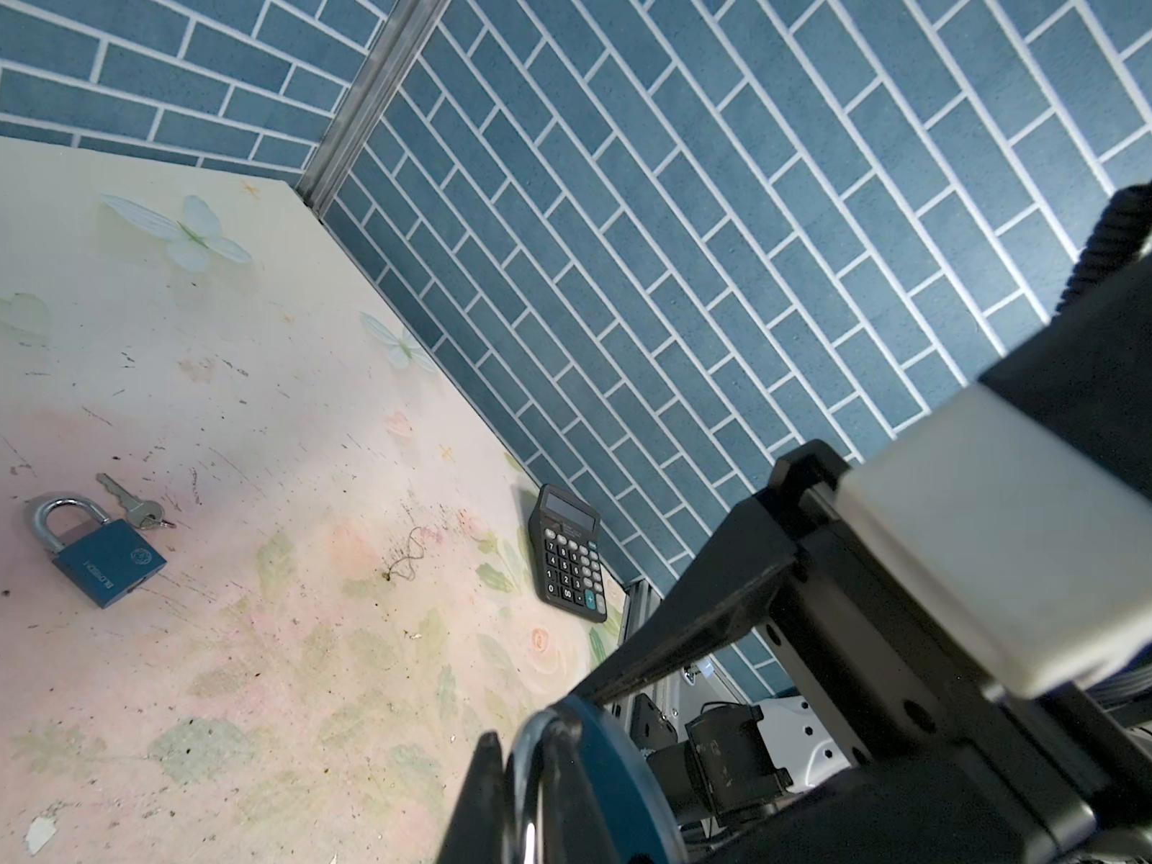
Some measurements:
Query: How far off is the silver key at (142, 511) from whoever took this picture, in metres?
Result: 0.305 metres
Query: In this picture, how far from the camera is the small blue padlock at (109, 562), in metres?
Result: 0.267 metres
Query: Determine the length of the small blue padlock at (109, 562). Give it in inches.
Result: 2.6 inches
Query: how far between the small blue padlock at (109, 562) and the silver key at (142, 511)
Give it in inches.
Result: 1.8 inches
